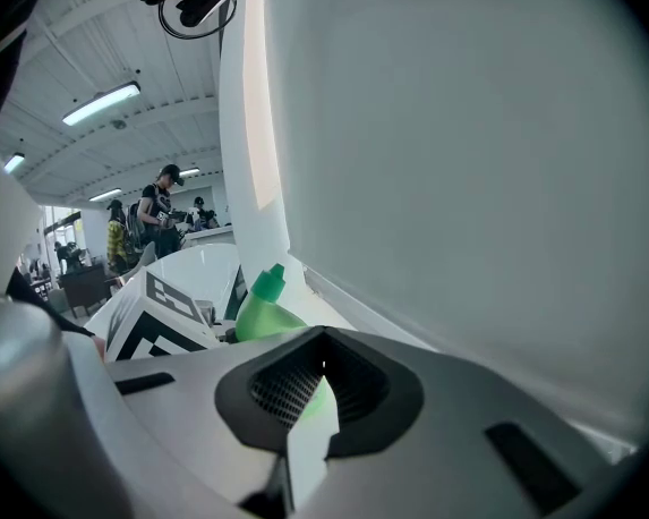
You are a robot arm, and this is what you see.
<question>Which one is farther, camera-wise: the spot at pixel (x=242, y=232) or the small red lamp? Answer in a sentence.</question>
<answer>I don't see any small red lamp in this image.</answer>
<question>Depth check: which is nearer the camera, the spot at pixel (x=249, y=224) or the spot at pixel (x=188, y=125)? Answer in a sentence.</question>
<answer>That would be the spot at pixel (x=249, y=224).</answer>
<question>Estimate the camera's range to the spot at pixel (x=266, y=142). Answer in a sentence.</question>
<answer>I'd estimate 468 millimeters.</answer>
